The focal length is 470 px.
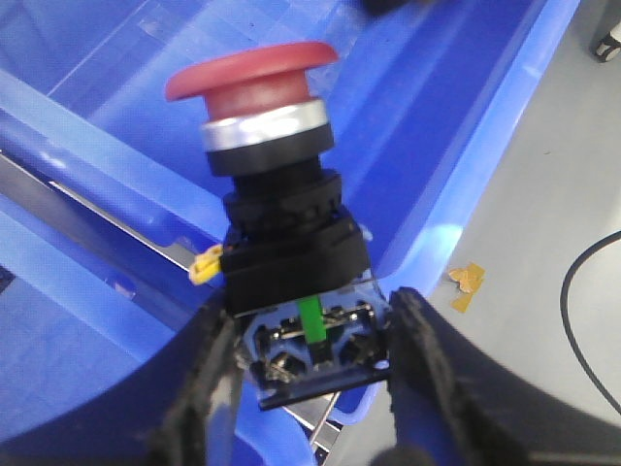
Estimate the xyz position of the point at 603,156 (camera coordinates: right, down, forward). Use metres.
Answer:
(0.804, -0.150, 1.323)

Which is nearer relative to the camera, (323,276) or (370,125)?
(323,276)

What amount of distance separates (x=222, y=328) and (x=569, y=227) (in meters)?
1.330

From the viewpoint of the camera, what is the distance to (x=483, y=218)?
1.257 meters

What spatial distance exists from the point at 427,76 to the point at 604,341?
0.963 m

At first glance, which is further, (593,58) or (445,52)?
(593,58)

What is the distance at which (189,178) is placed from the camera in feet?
1.212

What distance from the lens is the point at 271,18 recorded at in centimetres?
44.1

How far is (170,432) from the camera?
6.3 cm

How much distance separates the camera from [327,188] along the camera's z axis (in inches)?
4.19

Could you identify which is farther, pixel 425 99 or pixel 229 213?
pixel 425 99

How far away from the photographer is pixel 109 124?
0.381m

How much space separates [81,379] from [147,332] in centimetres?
18.4

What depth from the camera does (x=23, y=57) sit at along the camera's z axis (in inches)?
13.60

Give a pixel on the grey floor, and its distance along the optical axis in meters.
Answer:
[544, 195], 1.280 meters

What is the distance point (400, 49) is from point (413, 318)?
38.6 cm

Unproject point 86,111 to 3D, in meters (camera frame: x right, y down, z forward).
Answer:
(-0.180, -0.080, 0.383)

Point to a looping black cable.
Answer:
(564, 295)

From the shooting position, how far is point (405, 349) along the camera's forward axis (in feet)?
0.331
